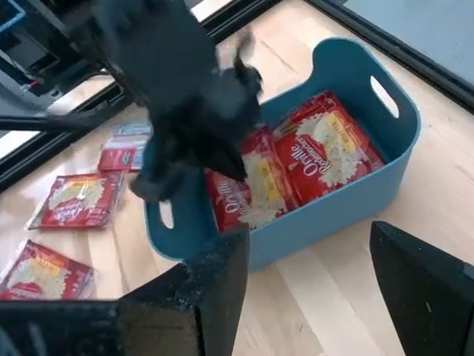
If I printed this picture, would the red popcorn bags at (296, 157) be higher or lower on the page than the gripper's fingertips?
higher
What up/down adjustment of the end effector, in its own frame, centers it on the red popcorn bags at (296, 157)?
down 2.1 in
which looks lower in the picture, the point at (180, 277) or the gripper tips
the point at (180, 277)
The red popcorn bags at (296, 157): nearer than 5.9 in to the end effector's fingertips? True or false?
false
